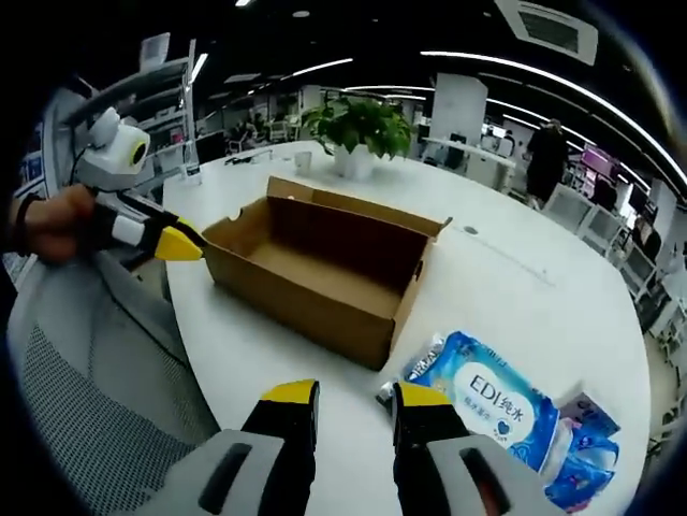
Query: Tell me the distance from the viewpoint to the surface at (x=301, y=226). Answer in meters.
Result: 0.367 meters
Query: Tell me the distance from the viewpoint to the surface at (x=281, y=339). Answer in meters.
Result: 0.252 meters
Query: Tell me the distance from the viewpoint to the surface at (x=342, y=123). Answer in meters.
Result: 0.574 meters
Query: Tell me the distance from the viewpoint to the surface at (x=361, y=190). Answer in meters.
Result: 0.643 meters
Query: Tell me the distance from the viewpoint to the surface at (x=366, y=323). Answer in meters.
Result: 0.185 meters
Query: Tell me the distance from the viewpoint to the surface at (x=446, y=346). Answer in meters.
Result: 0.207 meters
